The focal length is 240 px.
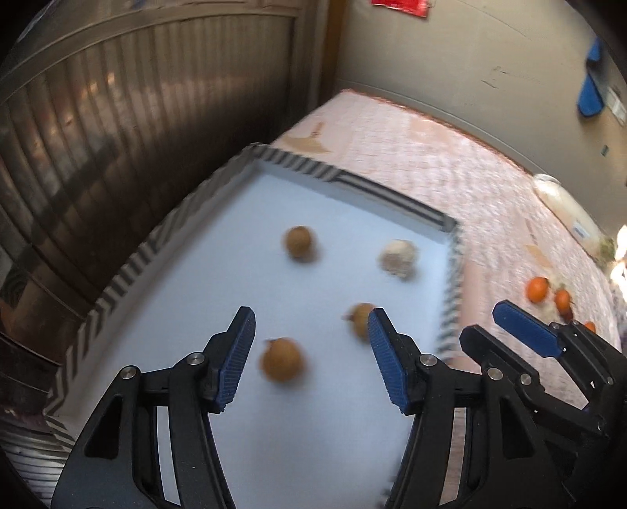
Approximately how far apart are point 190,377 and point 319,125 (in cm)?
38.4

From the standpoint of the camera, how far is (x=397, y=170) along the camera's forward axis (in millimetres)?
293

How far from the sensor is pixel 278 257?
19.5 cm

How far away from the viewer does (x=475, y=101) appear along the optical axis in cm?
49.1

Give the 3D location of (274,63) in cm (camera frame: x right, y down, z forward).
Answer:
(-7.4, -40.4, 38.4)

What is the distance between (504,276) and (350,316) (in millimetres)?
204

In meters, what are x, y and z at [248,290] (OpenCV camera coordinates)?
(-0.046, 0.026, 0.176)

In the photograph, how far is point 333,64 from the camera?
21.93 inches

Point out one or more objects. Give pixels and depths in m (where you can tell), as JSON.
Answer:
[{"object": "shallow tray", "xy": [298, 163], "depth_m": 0.228}, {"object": "pale jar", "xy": [556, 192]}]

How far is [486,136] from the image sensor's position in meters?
0.548

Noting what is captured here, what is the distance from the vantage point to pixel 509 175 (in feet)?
1.217

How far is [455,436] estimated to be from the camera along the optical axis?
0.118 metres

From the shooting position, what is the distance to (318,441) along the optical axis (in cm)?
12.0

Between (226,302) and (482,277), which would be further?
(482,277)

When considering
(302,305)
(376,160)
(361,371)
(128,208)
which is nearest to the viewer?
(361,371)

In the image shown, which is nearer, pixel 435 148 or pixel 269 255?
pixel 269 255

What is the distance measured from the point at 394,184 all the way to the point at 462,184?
0.132 m

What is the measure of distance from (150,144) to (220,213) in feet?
0.487
